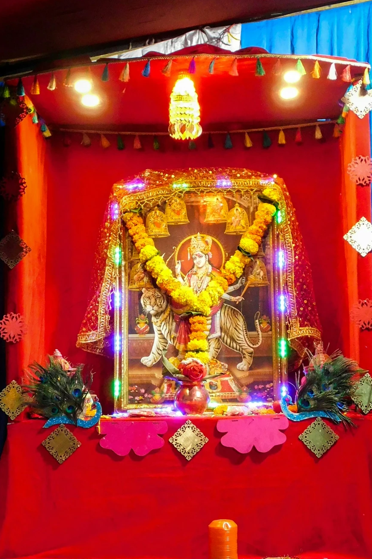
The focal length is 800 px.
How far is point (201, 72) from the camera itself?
4598 millimetres

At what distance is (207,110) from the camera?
516cm

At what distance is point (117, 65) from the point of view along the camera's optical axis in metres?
4.60

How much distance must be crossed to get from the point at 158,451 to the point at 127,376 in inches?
33.2

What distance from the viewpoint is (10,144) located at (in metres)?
4.88

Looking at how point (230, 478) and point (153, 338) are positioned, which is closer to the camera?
point (230, 478)

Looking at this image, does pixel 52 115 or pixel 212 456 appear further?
pixel 52 115

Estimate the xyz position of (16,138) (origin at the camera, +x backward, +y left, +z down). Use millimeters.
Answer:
(-4872, 1031, -856)

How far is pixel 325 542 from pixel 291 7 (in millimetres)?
3322

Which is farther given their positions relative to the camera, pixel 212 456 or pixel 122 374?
pixel 122 374

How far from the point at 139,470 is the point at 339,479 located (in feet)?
3.44

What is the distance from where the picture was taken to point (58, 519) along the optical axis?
426 cm

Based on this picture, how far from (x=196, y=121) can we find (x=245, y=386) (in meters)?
1.63

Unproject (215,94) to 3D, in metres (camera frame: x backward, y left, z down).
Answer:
(-4.92, -0.18, -1.14)

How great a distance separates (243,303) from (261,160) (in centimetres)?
105

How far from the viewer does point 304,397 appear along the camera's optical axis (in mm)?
4339

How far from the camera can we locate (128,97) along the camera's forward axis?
4953mm

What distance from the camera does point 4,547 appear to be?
165 inches

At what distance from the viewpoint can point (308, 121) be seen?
533 cm

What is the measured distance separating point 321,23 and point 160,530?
3.40 meters

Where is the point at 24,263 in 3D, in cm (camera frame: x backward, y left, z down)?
(-477, 96, -9)
